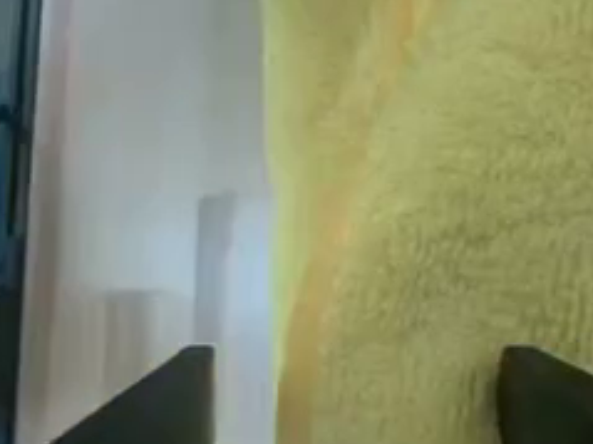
Prompt: If you measured straight from pixel 472,249 to pixel 6,296 with a ruler, what would you get?
Response: 21.4 centimeters

Prompt: ok so pixel 343,63 and pixel 132,222, which one is further away from the camera in this shot
Response: Pixel 132,222

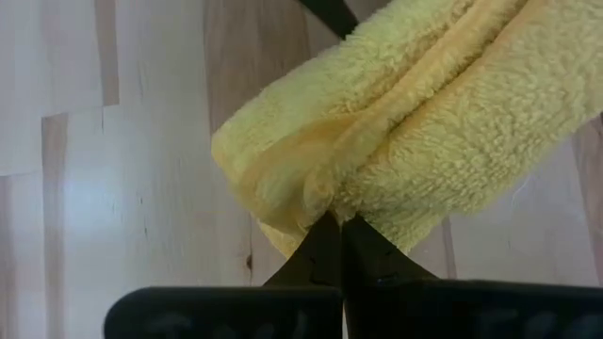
Prompt: If you measured straight from pixel 214,255 to pixel 31,39 with a ruler, what would you get?
Response: 13.0 centimeters

Prompt: ok so pixel 479,214 and pixel 395,293, which one is further away from the camera in this shot
Response: Pixel 479,214

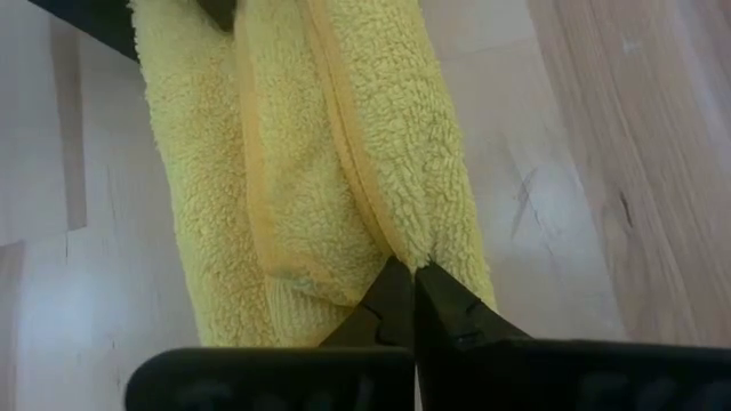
Prompt: If you measured straight from pixel 230,300 to pixel 21,190 with a ruler, what would you get?
Response: 11.2 centimeters

Prompt: ok so pixel 328,354 and pixel 21,190, which one is further away from the camera in this shot
Response: Pixel 21,190

